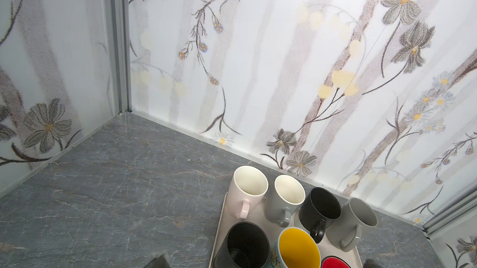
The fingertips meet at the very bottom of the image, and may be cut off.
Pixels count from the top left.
TCP to the black mug near (314,210) along tool axis: 28 cm
the black mug near (314,210) L-R distance from jaws: 12 cm to the right
